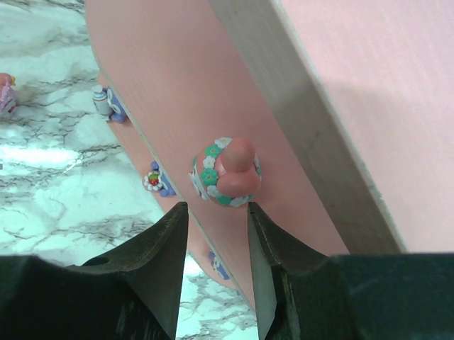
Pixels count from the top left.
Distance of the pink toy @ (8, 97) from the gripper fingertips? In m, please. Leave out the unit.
0.294
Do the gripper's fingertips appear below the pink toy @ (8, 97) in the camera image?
yes
